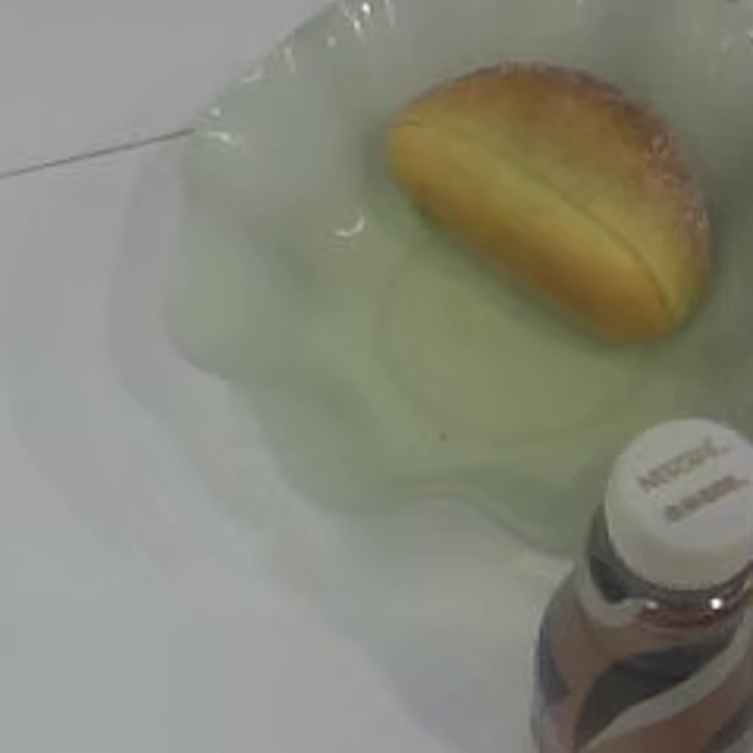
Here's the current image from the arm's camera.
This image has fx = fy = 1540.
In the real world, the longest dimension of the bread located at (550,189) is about 111 mm.
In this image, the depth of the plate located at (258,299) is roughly 493 mm.
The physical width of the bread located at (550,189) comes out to 65 mm.
